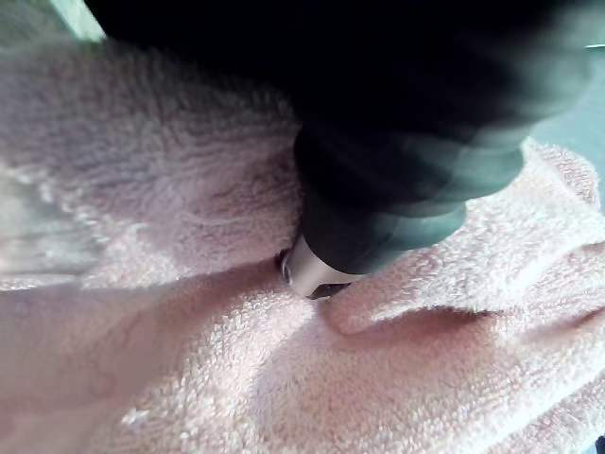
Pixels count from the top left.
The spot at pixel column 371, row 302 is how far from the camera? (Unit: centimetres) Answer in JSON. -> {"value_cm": 8.9}
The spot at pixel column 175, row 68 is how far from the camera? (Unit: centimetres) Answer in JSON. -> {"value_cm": 7.7}
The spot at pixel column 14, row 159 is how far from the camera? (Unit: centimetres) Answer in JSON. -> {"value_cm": 7.7}
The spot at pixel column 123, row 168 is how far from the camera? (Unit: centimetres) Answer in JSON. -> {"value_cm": 8.2}
